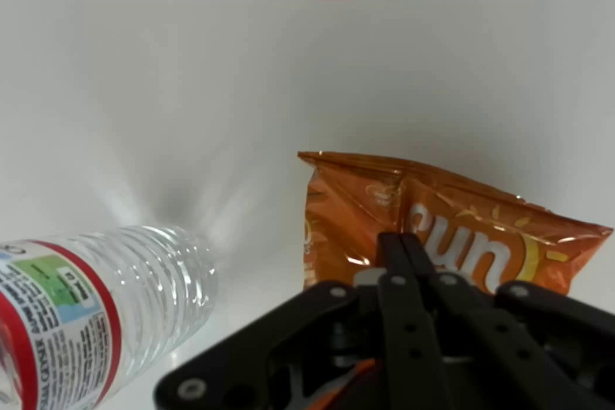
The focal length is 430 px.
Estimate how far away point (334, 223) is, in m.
0.180
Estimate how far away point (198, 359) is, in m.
0.094
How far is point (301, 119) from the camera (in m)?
0.230
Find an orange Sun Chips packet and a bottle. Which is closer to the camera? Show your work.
Orange Sun Chips packet: pixel (492, 237), depth ≈ 17.2 cm
Bottle: pixel (69, 307), depth ≈ 12.2 cm
Depths: 12.2 < 17.2
Answer: bottle
